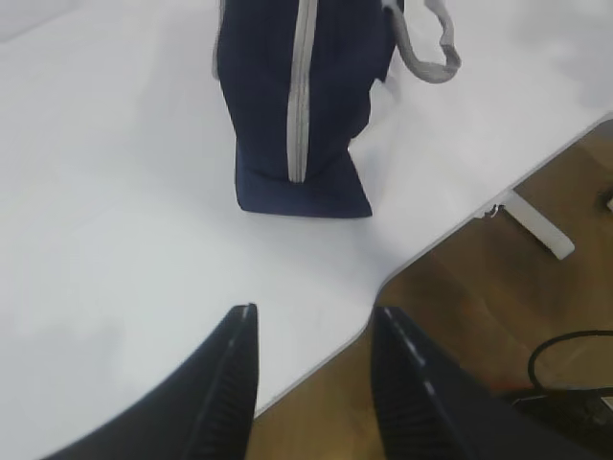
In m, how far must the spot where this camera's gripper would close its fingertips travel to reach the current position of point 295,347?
0.31

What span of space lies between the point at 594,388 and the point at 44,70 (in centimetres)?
118.0

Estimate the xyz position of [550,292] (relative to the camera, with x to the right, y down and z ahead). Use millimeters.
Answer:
(645, 206, 1256)

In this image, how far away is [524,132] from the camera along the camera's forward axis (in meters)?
0.52

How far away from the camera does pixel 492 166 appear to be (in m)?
0.50

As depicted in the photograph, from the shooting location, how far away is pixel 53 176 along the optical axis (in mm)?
525

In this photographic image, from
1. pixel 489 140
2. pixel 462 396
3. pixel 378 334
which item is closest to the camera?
pixel 462 396

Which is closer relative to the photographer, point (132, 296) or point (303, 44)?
point (303, 44)

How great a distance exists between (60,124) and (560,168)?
4.532ft

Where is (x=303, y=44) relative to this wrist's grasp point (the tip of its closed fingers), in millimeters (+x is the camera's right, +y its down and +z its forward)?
(-4, -149, 204)

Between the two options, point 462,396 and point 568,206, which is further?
point 568,206

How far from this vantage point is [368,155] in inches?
20.24

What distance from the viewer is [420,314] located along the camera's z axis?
1239 millimetres

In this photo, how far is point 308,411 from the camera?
3.730 ft

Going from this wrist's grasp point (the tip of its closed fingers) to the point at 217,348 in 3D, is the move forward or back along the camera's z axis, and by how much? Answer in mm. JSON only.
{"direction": "back", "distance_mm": 28}

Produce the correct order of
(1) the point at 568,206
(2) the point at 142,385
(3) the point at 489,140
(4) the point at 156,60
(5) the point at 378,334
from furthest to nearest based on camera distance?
(1) the point at 568,206
(4) the point at 156,60
(3) the point at 489,140
(2) the point at 142,385
(5) the point at 378,334

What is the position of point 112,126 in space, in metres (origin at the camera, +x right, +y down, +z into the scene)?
(-0.228, -0.105, 0.558)

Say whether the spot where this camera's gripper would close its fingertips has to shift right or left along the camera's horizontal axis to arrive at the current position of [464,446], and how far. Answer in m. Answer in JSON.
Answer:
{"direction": "right", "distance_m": 0.019}

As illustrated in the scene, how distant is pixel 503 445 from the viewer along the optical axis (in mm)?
63

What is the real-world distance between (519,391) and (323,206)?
927 millimetres

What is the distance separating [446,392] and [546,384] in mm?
1260

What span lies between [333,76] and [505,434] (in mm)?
296

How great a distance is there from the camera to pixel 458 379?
0.273 ft

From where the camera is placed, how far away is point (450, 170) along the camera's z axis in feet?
1.64

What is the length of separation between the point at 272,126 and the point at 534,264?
1.16m

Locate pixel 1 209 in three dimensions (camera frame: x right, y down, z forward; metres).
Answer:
(-0.325, -0.006, 0.507)

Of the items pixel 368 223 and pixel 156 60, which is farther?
pixel 156 60
